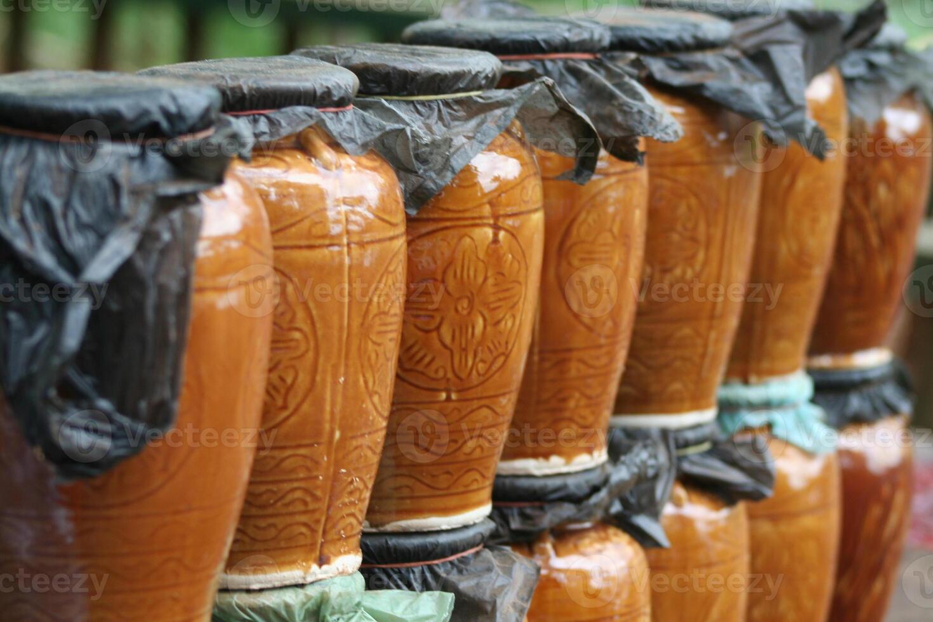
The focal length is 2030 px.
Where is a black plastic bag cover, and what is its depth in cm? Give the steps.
Pixel: (456, 113)
Opposite edges: (296, 51), (598, 144)
Apparent size = sqrt((598 - 296)**2 + (144 - 51)**2) = 316 px
Real size ~ 23.9 cm
Distance from the camera = focal length * real size / apparent size = 2030 * 23.9 / 316 = 153.5 cm
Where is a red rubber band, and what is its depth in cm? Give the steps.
Pixel: (424, 562)
Opposite edges: (360, 567), (482, 549)
Apparent size = sqrt((482 - 360)**2 + (567 - 549)**2) = 123 px
Real size ~ 9.7 cm
Distance from the camera = focal length * real size / apparent size = 2030 * 9.7 / 123 = 160.1 cm
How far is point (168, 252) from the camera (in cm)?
126.2
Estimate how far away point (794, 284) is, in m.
2.105
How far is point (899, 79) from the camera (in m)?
2.250
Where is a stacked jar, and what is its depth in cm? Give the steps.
Pixel: (313, 318)
Opposite edges: (310, 61), (321, 579)
Apparent size = sqrt((321 - 310)**2 + (579 - 61)**2) = 518 px
Real size ~ 36.5 cm
Distance from the camera = focal length * real size / apparent size = 2030 * 36.5 / 518 = 143.0 cm
